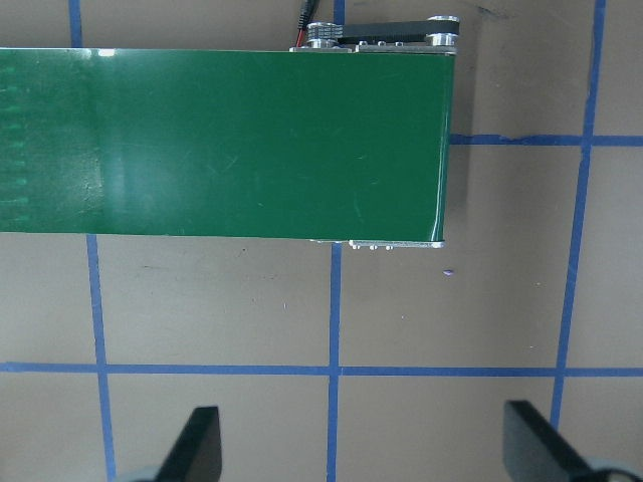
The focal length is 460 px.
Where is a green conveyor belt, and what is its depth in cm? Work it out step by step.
Position in the image: (221, 142)
Edge pixels: (227, 51), (227, 236)
Apparent span = 236 - 51 = 185 px
Real span ~ 14.7 cm
Depth = focal length * real span / apparent span = 460 * 14.7 / 185 = 36.6 cm
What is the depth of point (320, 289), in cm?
47.5
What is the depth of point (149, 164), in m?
0.38
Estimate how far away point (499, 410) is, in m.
0.50
